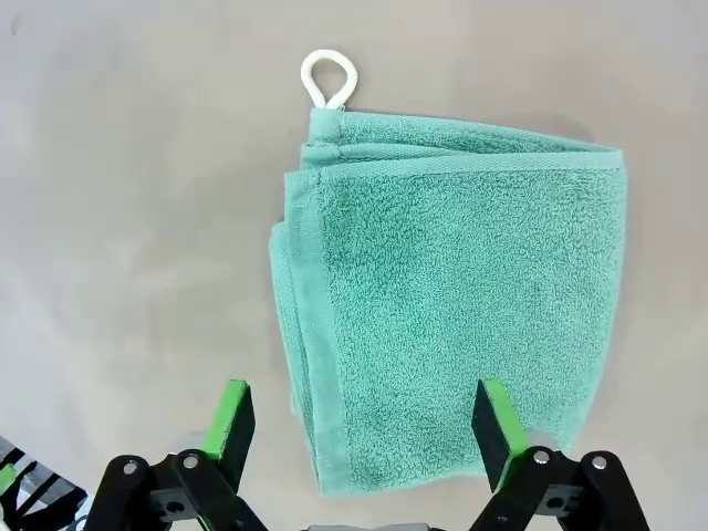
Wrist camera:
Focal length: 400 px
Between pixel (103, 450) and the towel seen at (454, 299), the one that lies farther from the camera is pixel (103, 450).
